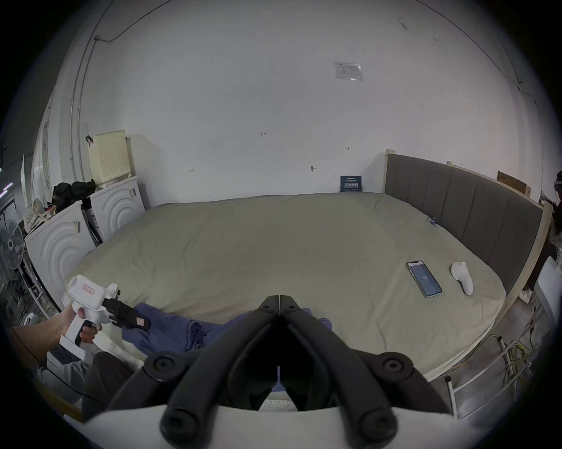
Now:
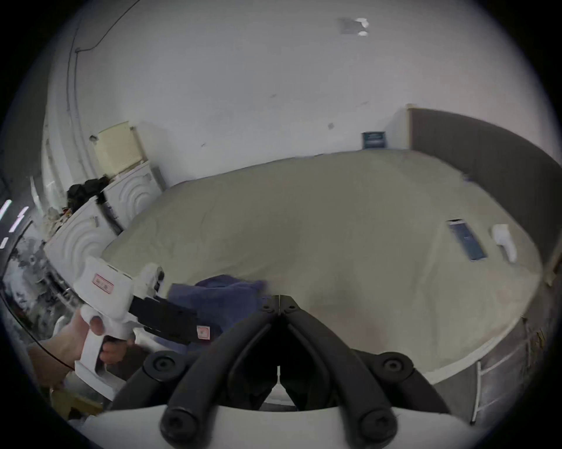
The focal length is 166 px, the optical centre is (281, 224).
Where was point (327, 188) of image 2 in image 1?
[302, 230]
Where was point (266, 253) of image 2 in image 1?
[243, 286]
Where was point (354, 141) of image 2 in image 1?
[333, 183]
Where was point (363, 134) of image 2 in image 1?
[342, 177]
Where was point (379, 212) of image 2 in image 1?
[346, 255]
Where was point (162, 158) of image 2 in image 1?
[149, 175]
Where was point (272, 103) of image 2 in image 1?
[261, 141]
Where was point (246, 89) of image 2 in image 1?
[239, 124]
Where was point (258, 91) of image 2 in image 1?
[250, 128]
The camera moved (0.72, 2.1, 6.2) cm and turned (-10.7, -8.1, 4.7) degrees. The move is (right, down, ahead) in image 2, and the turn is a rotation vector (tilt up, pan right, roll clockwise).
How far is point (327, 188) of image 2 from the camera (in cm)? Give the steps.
In image 1: (302, 230)
Lens distortion: small
With the camera's turn undone = (302, 230) rotated by (10.7, 8.1, -4.7) degrees = (326, 196)
Shift in y = 196 - 188 = 8 px, too small to triangulate
Depth by eye ≈ 59.1 cm
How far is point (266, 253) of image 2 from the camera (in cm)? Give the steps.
In image 1: (243, 286)
Lens distortion: small
With the camera's turn undone = (243, 286) rotated by (10.7, 8.1, -4.7) degrees = (272, 253)
Shift in x = 272 - 266 = 6 px, too small to triangulate
Depth by eye ≈ 39.1 cm
